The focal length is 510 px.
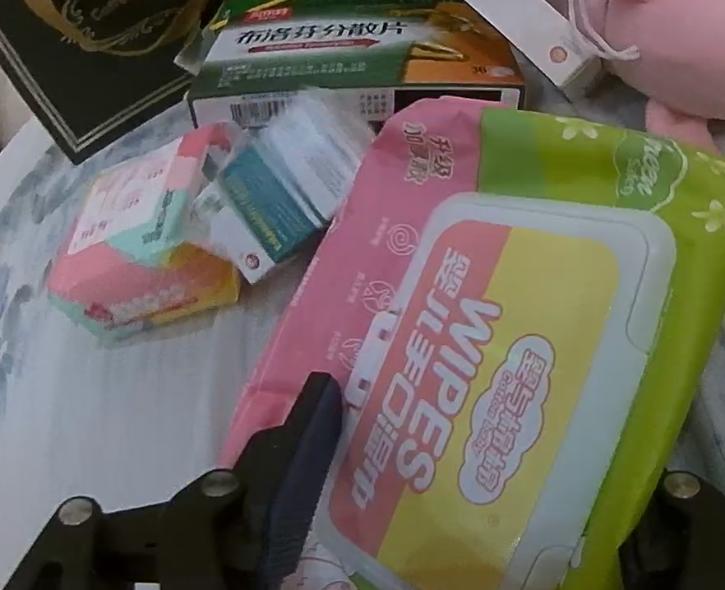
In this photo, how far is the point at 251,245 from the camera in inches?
6.54

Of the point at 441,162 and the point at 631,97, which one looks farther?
the point at 631,97

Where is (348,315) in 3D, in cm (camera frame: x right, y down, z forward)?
(-0.4, 0.5, 12.7)

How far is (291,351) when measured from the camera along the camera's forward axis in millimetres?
130

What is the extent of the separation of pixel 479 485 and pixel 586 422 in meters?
0.025

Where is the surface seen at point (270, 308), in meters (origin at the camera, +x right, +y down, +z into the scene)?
(-0.035, 0.005, 0.189)

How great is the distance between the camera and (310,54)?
0.663 feet

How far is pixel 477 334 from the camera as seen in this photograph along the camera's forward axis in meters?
0.103

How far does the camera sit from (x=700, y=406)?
0.116 metres

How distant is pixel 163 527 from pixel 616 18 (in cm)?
19.4

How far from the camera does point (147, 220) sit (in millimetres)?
170

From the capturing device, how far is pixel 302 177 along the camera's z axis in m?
0.158

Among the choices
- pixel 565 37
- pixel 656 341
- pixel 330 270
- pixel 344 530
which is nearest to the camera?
pixel 656 341

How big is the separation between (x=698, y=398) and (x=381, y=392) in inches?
3.52

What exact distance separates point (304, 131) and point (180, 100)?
0.217 meters

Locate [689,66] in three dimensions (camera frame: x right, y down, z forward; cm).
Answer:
(10.6, -7.5, 12.9)

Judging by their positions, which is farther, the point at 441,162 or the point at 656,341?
the point at 441,162

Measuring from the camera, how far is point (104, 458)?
0.179 meters

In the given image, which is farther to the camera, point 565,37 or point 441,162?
point 565,37

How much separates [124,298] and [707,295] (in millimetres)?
186

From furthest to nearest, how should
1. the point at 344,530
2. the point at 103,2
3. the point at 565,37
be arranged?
the point at 103,2, the point at 565,37, the point at 344,530

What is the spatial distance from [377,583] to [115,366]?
15.3 cm

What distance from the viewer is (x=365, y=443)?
114mm
